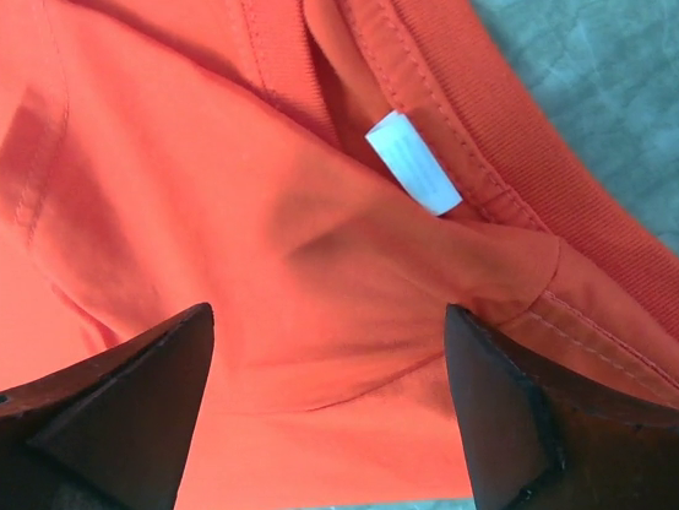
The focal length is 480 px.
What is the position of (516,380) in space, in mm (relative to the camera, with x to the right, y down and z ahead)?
(33, 23, 88)

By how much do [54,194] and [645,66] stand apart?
19.7cm

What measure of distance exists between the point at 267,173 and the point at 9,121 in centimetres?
12.8

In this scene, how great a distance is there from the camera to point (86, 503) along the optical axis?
0.258 feet

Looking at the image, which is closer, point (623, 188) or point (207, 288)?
point (623, 188)

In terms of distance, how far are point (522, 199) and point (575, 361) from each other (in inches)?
1.74

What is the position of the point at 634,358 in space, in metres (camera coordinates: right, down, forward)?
(0.072, 0.025, 0.117)

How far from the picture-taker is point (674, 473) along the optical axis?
0.049m

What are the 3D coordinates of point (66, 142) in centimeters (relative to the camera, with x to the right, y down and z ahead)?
(-10.3, -4.2, 18.2)

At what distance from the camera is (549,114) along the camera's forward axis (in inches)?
4.54

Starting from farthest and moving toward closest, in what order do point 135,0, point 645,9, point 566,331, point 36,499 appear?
point 135,0 → point 566,331 → point 645,9 → point 36,499

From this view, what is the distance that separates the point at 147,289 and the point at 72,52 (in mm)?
90

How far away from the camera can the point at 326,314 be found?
0.512 feet

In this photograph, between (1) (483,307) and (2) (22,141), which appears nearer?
(1) (483,307)

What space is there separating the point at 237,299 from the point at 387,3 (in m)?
0.107

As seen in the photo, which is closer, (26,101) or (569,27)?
(569,27)

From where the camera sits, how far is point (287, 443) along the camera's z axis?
199 mm

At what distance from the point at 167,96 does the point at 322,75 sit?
0.181ft

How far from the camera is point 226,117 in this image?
0.467 feet

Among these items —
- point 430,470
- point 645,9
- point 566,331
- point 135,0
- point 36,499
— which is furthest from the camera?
point 430,470

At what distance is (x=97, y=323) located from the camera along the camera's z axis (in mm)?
218

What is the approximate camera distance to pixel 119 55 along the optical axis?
0.154 meters

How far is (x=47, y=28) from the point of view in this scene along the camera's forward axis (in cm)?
16.6
